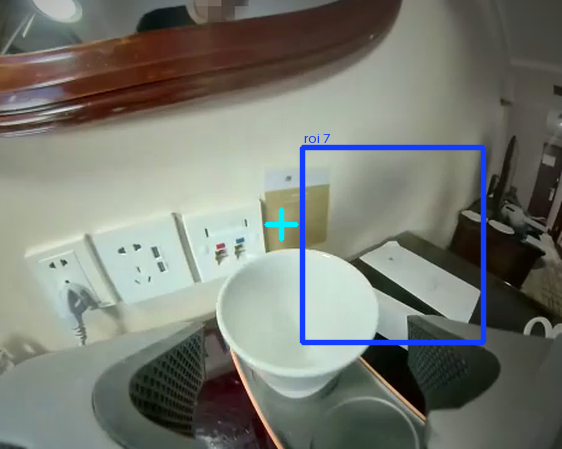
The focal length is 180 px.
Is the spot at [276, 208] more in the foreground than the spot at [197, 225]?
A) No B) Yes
A)
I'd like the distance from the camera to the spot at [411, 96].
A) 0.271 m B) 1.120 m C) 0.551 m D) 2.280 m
A)
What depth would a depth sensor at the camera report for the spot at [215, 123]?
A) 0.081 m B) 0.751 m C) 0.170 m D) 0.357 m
C)
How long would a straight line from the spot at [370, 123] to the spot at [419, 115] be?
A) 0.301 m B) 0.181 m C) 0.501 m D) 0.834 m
B)
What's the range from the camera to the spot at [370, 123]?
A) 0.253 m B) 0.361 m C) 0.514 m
A)
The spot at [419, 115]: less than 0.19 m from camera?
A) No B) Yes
A)
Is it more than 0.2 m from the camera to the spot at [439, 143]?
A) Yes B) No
A)
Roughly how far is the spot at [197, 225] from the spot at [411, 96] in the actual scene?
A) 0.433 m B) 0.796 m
A)
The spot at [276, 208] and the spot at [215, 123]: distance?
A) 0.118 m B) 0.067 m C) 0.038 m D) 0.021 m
A)
